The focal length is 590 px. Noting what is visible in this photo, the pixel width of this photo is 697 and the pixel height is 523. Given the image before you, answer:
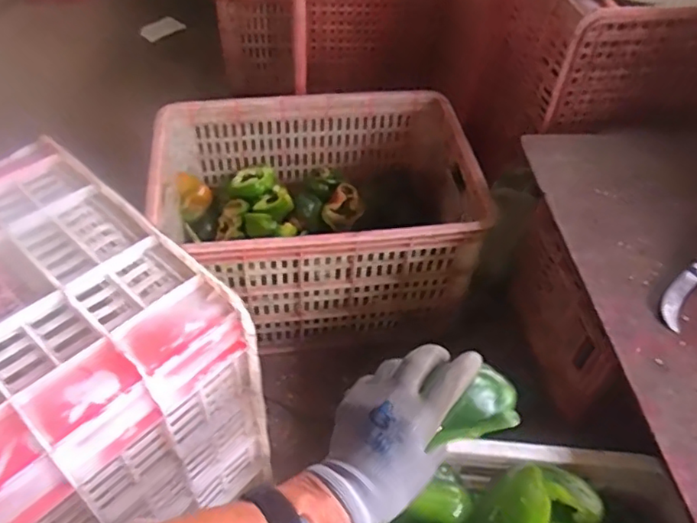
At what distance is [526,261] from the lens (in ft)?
3.445

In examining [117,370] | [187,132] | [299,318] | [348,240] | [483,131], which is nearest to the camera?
[117,370]

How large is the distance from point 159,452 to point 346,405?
17.5 centimetres

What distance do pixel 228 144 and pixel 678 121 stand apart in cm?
84.4

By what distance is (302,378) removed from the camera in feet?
3.463

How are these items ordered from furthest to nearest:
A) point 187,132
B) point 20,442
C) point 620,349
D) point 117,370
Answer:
1. point 187,132
2. point 620,349
3. point 117,370
4. point 20,442

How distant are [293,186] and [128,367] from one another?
899mm

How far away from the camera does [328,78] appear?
5.679 ft

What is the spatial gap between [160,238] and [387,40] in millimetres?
1369

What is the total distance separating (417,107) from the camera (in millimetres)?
1183

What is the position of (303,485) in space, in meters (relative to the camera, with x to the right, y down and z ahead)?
(-0.031, 0.153, 0.406)

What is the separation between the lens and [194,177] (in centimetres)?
121.2

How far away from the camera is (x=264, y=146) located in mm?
1230

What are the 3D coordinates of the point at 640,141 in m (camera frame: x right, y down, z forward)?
(0.467, -0.193, 0.955)

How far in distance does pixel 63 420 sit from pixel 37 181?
11.52 inches

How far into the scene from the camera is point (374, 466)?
1.359ft

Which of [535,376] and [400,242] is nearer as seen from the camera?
[400,242]

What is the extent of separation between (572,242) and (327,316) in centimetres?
42.9

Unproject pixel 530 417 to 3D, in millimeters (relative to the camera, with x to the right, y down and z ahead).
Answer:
(315, 270, 1032)

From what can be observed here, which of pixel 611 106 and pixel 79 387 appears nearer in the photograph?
pixel 79 387

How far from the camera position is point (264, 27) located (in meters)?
1.808

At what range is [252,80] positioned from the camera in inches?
75.23

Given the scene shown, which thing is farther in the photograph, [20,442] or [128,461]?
[128,461]
